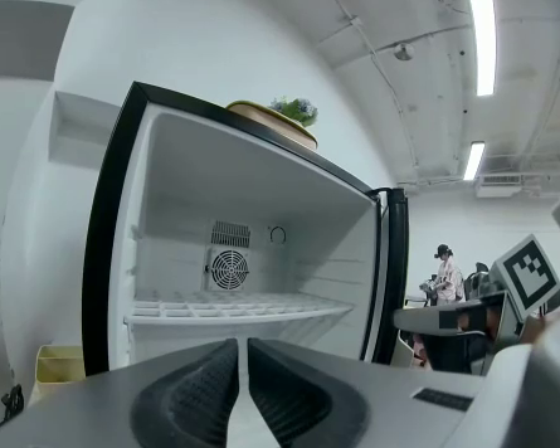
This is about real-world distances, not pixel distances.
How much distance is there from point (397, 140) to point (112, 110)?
329.8 centimetres

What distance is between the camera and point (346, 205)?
34.2cm

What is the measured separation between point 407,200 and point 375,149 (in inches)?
96.63

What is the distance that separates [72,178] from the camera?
13.77 inches

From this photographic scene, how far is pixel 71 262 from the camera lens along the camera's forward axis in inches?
12.73

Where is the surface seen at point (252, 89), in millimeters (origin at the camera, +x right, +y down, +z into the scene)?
(-100, -613, 780)

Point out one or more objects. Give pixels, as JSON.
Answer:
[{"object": "person", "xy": [446, 271]}, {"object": "shelf", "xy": [239, 305]}]

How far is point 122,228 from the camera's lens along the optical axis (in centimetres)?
10.9

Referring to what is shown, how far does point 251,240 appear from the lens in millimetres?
405

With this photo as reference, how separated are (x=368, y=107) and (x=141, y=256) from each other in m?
2.77

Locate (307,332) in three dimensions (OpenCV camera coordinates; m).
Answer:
(0.068, 0.234, 0.379)

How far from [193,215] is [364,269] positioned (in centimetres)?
32.9

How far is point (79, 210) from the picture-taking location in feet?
1.18

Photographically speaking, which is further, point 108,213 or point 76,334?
point 76,334

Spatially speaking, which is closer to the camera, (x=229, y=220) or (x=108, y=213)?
(x=108, y=213)

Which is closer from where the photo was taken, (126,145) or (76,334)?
(126,145)

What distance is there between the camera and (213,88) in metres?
0.62

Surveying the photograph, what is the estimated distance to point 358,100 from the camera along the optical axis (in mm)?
2080
